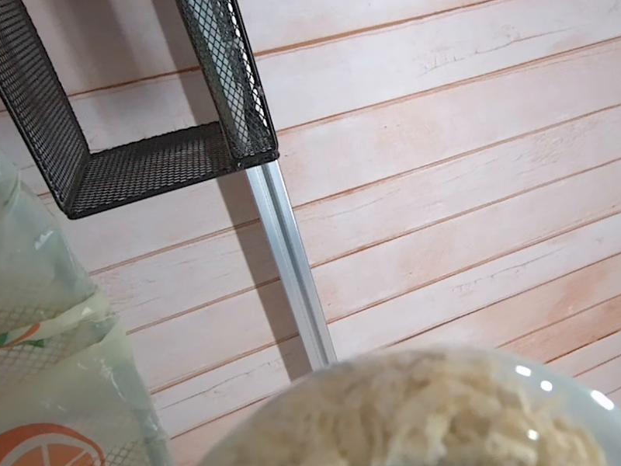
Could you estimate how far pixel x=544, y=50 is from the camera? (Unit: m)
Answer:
0.527 m
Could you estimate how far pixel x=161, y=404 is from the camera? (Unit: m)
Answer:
0.600 m
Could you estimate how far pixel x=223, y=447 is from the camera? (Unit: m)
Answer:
0.075 m
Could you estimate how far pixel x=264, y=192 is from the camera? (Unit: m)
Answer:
0.498 m
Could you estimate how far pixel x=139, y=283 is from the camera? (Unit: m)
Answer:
0.546 m
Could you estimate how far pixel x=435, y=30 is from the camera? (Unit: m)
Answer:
0.501 m
